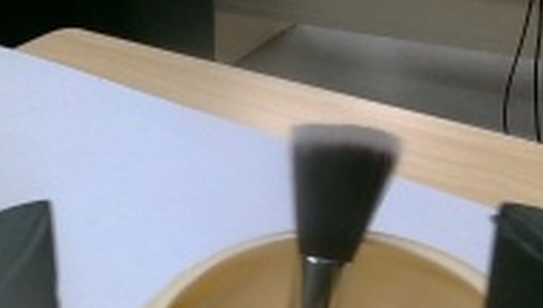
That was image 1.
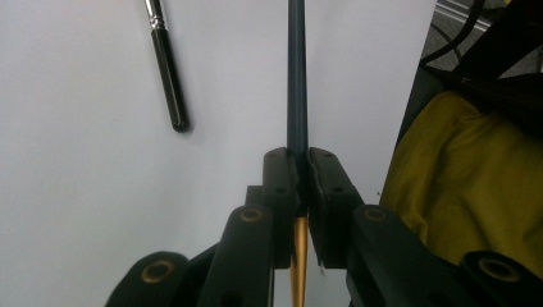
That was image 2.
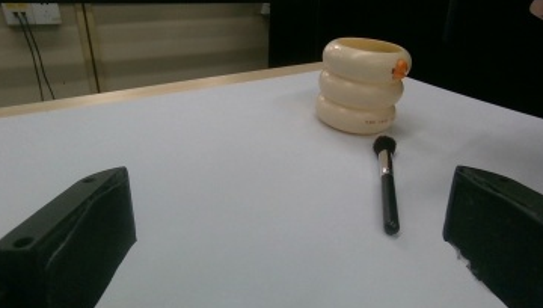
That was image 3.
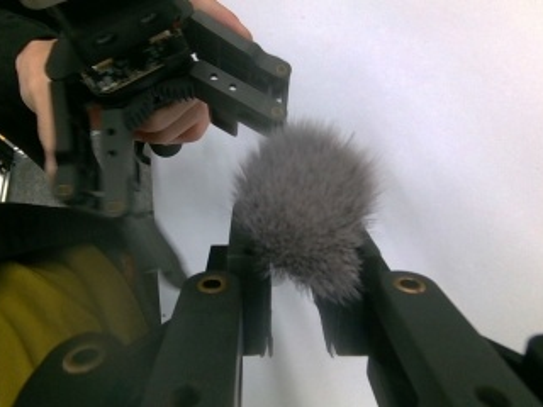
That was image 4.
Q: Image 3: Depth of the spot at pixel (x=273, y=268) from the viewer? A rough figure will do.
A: 9 in.
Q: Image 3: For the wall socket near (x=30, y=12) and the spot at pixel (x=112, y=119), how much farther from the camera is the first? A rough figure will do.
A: 30 in.
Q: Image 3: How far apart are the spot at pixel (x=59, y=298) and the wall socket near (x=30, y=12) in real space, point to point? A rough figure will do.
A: 58 in.
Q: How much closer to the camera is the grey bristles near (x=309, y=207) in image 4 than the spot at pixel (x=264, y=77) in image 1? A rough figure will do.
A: 17 in.
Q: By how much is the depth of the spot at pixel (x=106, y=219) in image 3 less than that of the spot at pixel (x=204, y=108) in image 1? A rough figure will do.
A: 16 in.
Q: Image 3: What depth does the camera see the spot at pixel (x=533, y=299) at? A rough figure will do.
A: 3 in.
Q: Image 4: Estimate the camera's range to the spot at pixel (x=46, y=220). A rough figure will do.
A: 14 in.
